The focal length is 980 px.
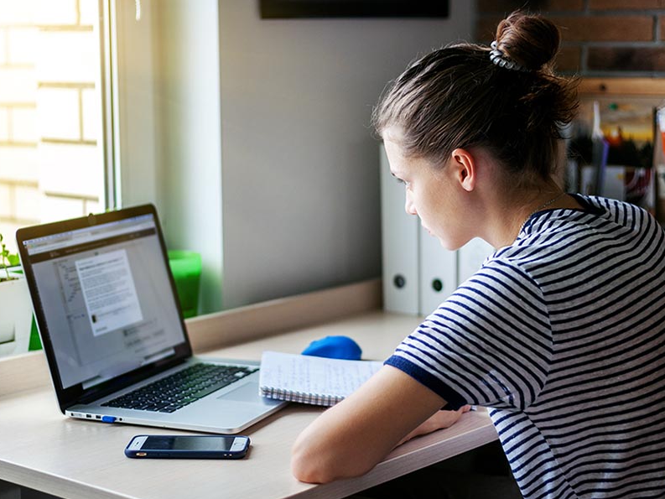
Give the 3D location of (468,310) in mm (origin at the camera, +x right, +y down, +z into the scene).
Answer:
(153, 69, 1101)

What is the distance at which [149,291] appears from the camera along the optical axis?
1719 millimetres

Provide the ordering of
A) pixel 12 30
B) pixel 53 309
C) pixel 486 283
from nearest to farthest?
pixel 486 283 < pixel 53 309 < pixel 12 30

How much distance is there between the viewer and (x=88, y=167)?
195 cm

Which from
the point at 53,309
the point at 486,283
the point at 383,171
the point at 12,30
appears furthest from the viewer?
the point at 383,171

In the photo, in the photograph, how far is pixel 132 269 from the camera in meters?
1.69

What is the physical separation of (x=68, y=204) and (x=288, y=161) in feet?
1.63

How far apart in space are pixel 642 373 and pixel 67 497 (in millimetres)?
720

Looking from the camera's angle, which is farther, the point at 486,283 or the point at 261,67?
the point at 261,67

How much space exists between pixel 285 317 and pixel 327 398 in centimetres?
60

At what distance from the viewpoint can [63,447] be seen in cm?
134

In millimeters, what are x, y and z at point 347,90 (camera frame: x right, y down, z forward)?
(35, -371, 2273)

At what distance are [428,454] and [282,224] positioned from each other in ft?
3.04

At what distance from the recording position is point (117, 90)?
1.95m

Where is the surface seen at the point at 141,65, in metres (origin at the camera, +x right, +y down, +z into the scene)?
(-0.39, -0.37, 1.99)

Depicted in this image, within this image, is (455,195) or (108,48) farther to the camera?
(108,48)

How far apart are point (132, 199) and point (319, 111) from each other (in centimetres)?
48

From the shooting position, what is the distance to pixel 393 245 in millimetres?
2263

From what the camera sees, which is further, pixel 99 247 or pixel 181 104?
pixel 181 104

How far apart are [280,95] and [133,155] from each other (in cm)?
35

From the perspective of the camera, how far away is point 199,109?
2.03 meters

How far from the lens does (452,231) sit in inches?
52.1

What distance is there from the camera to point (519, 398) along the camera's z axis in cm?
112
